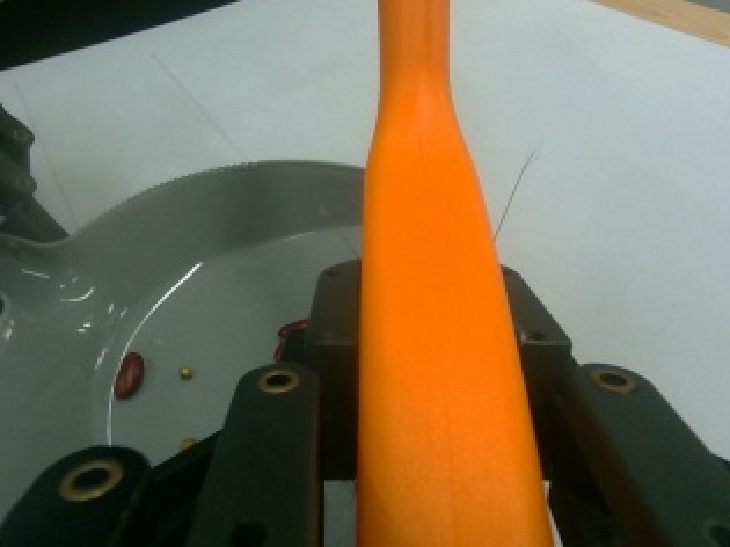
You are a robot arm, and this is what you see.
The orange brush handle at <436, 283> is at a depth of 8cm.
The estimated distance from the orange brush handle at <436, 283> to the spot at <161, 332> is 16cm.
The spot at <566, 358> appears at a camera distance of 8cm.
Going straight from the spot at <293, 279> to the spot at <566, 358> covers 15cm.
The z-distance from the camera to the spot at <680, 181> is 24cm.
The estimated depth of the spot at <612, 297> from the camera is 20cm.
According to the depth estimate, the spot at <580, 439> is 7cm from the camera.
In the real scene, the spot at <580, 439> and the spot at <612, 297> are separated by 15cm, point to point.
